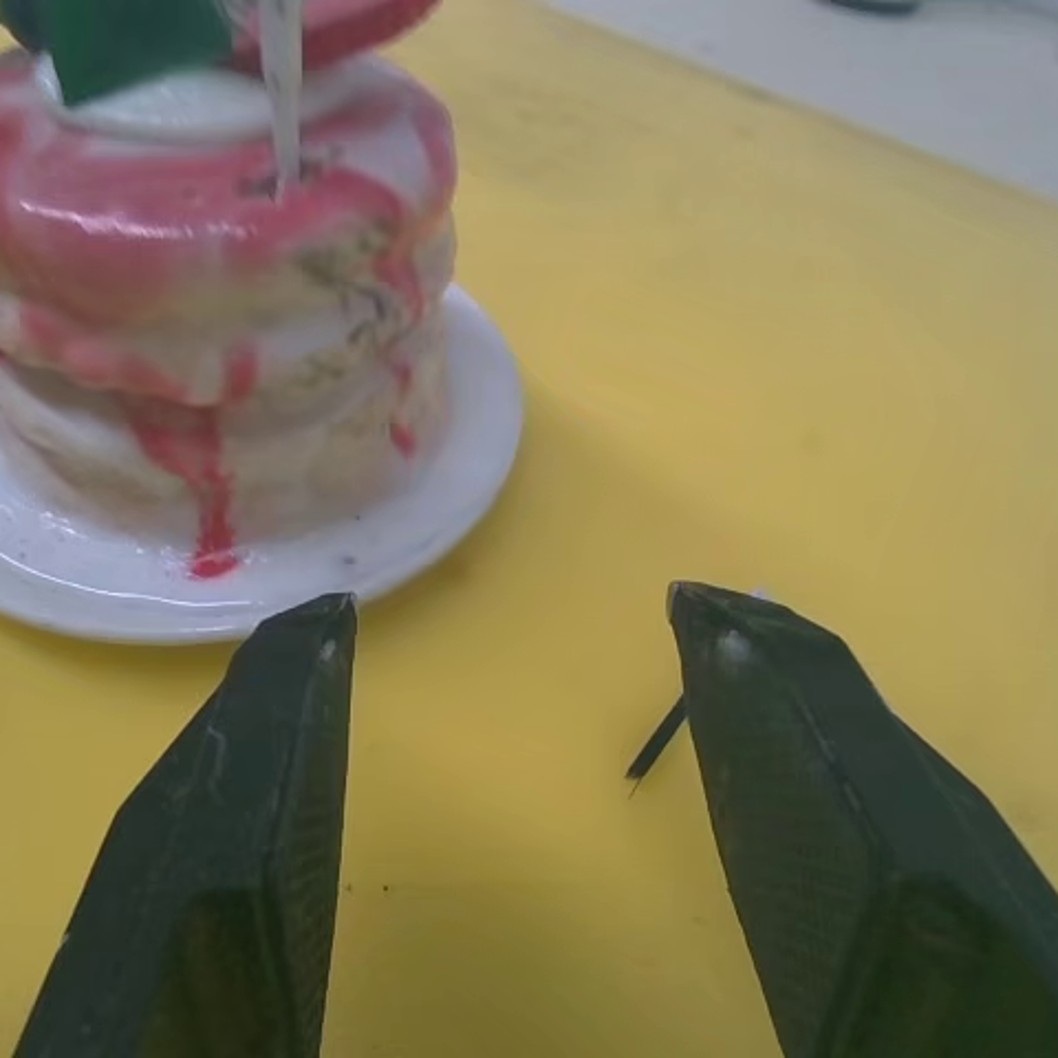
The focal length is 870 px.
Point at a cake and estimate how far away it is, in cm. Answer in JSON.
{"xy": [206, 342], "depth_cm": 11.4}
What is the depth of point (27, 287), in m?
0.112
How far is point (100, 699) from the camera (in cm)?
13.8
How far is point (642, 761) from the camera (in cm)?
13.0
